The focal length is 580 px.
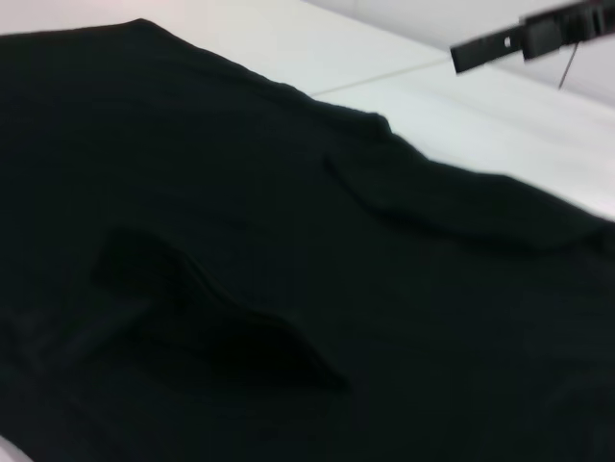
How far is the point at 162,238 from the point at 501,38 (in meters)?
0.305

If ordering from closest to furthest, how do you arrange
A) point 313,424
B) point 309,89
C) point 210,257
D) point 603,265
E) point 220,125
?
point 313,424 → point 210,257 → point 603,265 → point 220,125 → point 309,89

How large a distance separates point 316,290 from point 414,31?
781 millimetres

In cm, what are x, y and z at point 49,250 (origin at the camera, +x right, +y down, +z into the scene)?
(-15.1, 1.0, 35.4)

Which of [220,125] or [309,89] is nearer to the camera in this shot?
[220,125]

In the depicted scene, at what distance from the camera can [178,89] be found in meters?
0.608

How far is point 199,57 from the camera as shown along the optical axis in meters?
0.698

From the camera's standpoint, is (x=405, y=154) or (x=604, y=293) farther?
(x=405, y=154)

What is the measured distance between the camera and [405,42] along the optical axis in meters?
0.975

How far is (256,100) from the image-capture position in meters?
0.618

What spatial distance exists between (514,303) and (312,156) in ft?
0.738

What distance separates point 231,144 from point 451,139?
0.249m

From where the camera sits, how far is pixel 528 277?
0.416 m

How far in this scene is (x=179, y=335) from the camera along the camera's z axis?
30.8 centimetres

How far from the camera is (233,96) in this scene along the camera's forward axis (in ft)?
2.027

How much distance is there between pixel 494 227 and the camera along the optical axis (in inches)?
18.28

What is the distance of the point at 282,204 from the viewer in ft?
1.467

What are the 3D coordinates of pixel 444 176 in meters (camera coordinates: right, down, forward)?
(0.129, -0.052, 0.528)

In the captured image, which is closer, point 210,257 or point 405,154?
point 210,257

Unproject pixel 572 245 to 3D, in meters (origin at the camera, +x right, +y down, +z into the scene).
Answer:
(0.213, 0.009, 0.465)

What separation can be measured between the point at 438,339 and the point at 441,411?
5.5 centimetres

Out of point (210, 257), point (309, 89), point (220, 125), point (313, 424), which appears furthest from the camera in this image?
point (309, 89)

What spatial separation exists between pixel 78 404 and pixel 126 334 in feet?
0.154
